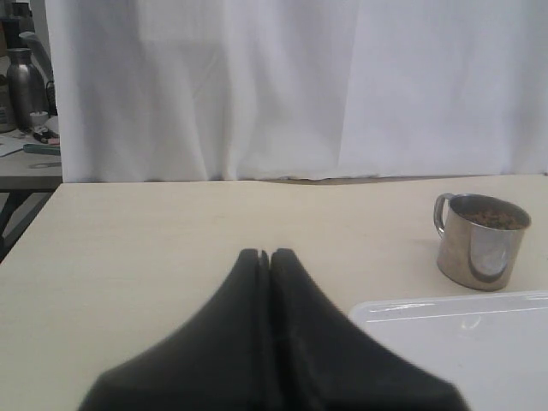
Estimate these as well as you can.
Query: how far away is the spot at pixel [537, 294] from the camera in this shot
Give it in inches. Round it.
Result: 18 in
Query: Is the spot at pixel [235, 247] nearer the camera than the spot at pixel [390, 186] is? Answer yes or no.
Result: yes
Query: Roughly how far is the spot at pixel [64, 156] from the spot at pixel [537, 294] in the actual scene, in inches? Round it.
Result: 25 in
Query: What distance is the spot at pixel [451, 26] from the camera at, in inches? Round it.
Result: 24 in
Query: Between the spot at pixel [64, 156] and the spot at pixel [176, 306], which is at greater depth?
Result: the spot at pixel [64, 156]
Query: For the log: distance between the spot at pixel [235, 247] and the spot at pixel [451, 26], in inches? Round it.
Result: 18 in
Query: From this vantage point, how far off is the spot at pixel [447, 291], in inches? Round it.
Result: 18 in
